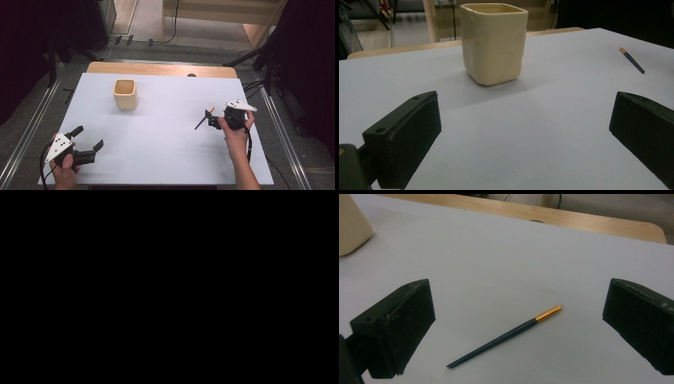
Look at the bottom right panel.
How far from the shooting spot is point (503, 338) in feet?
0.627

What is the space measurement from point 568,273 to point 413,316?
0.224m

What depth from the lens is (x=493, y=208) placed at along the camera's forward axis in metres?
0.414

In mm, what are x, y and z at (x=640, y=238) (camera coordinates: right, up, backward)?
(254, 95, -322)

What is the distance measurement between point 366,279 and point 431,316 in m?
0.241

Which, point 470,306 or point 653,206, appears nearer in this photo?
point 470,306

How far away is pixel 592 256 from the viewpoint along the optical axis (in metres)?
0.271

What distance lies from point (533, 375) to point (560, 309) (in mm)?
83

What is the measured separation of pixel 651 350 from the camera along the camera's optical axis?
6.7 cm

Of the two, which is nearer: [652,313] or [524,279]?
[652,313]

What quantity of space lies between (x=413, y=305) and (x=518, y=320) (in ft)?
0.491

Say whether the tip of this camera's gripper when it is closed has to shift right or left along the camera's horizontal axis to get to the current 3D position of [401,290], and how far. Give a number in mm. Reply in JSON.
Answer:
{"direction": "left", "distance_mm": 54}

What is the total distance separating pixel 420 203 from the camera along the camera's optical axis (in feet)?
1.299

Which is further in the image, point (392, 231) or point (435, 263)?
point (392, 231)

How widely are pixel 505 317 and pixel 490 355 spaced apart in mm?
48

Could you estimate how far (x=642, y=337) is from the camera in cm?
7.1

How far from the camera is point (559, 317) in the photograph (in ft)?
0.686

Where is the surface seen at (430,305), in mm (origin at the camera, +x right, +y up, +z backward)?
(-38, -9, -85)

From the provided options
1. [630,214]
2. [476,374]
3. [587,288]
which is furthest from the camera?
[630,214]

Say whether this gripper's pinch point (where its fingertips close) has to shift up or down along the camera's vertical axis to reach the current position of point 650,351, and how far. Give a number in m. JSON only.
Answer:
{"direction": "down", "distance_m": 0.019}

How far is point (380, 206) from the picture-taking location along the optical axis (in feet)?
1.289

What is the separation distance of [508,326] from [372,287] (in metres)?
0.205

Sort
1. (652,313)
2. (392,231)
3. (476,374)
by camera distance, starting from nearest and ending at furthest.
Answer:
(652,313) < (476,374) < (392,231)

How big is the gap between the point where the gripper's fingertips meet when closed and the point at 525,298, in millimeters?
116

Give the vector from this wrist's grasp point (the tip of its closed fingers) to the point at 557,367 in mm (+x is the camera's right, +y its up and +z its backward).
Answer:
(43, -74, -61)

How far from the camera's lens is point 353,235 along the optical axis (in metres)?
0.282

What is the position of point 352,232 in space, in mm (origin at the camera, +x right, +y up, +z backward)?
(-251, 92, -280)
